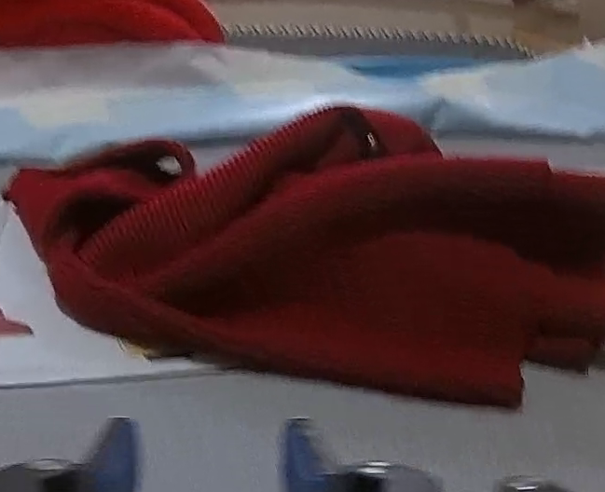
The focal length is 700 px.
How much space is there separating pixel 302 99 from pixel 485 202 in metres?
0.49

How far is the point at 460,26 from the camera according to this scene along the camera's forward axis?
1588 millimetres

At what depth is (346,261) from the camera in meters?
0.48

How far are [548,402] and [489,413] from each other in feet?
0.15

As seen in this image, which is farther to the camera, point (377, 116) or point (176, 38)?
point (176, 38)

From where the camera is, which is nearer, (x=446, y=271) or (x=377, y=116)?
(x=446, y=271)

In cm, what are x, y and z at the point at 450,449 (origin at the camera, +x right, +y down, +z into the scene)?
(9.0, 12.0, 39.7)

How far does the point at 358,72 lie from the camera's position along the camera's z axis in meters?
1.17

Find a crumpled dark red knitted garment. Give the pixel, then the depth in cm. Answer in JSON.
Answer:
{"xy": [329, 260], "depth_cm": 48.3}

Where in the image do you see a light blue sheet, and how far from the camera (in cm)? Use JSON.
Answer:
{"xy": [93, 121], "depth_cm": 84.4}

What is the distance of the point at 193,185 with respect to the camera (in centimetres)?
53.5

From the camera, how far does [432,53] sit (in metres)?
1.46

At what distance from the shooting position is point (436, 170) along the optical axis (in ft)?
1.63

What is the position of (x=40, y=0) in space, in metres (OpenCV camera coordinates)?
(-0.343, -0.334, 0.845)

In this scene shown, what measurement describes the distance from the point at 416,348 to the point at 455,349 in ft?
0.09

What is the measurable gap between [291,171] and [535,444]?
0.28m

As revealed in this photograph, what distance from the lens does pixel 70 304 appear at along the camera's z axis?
19.14 inches

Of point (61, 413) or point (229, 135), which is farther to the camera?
point (229, 135)

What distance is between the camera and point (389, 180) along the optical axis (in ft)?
1.62
